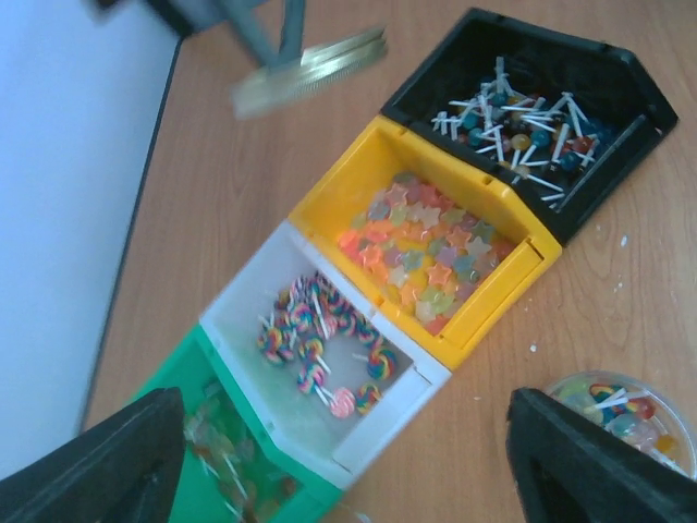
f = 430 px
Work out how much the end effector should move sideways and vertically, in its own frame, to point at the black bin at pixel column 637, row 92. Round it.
0.20 metres right, 0.06 metres up
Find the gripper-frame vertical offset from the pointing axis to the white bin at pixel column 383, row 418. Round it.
0.16 metres down
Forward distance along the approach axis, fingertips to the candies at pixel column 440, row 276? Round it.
0.25 metres
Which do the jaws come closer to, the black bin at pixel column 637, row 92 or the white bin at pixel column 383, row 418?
the white bin
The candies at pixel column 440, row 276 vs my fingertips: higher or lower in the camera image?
higher
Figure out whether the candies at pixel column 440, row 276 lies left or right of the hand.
right
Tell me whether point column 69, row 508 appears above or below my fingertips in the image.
below
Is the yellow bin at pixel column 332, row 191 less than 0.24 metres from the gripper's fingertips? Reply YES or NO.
NO
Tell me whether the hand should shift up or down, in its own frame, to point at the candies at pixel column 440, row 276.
down
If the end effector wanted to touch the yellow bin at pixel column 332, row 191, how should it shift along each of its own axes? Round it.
0.01 metres left, 0.03 metres down, 0.29 metres forward
